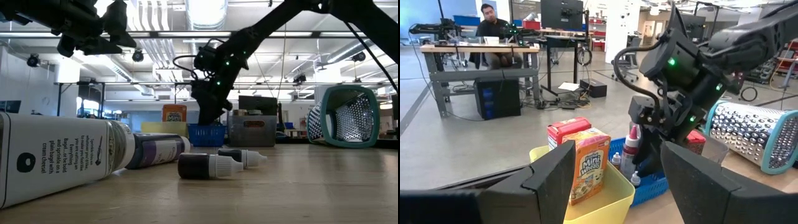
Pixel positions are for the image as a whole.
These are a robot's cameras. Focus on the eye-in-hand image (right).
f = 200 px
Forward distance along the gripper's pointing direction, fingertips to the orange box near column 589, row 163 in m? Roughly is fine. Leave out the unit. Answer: 0.19
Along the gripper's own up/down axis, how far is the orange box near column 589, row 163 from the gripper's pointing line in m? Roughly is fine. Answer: down by 0.14
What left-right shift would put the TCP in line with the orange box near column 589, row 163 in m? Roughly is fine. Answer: left by 0.03
